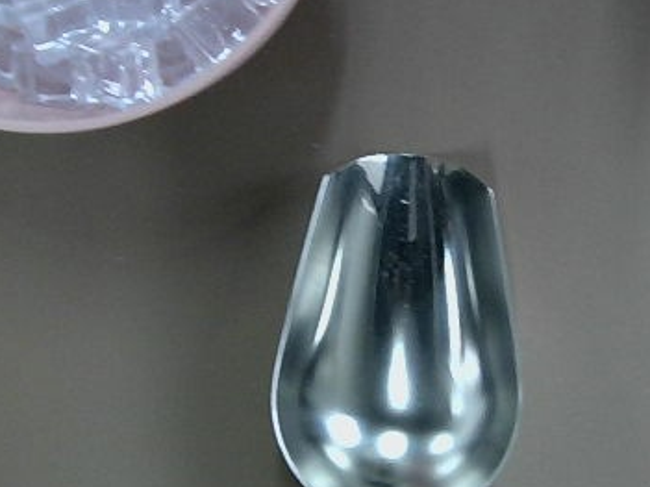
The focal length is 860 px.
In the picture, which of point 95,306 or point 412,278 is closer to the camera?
point 412,278

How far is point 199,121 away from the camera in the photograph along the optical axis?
0.39 m

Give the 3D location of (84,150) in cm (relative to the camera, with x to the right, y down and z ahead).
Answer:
(-10.7, -4.2, 39.6)

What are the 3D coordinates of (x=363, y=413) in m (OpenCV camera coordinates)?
(0.016, 0.068, 0.343)

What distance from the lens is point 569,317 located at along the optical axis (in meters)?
0.37

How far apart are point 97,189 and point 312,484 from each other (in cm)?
16.2

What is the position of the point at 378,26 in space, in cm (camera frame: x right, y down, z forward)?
(2.4, -9.5, 37.6)

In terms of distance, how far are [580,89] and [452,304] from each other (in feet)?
0.37

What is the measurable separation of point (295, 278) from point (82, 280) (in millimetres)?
97

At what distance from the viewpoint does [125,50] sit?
0.33 m

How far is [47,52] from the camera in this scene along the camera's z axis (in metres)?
0.32

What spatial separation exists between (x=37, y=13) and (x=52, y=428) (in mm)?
190

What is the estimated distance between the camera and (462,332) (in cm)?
34.3

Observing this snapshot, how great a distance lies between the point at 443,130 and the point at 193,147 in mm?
112

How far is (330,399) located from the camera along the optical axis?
0.35 m

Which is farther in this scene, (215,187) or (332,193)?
(215,187)

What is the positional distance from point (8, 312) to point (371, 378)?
176 millimetres

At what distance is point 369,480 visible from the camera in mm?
346

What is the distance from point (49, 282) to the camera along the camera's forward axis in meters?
0.40

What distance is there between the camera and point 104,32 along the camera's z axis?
327 mm

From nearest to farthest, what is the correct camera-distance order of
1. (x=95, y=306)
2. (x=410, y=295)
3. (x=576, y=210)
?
(x=410, y=295) → (x=576, y=210) → (x=95, y=306)

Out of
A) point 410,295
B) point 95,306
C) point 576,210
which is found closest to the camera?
point 410,295

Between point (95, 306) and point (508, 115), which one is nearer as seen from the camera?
point (508, 115)
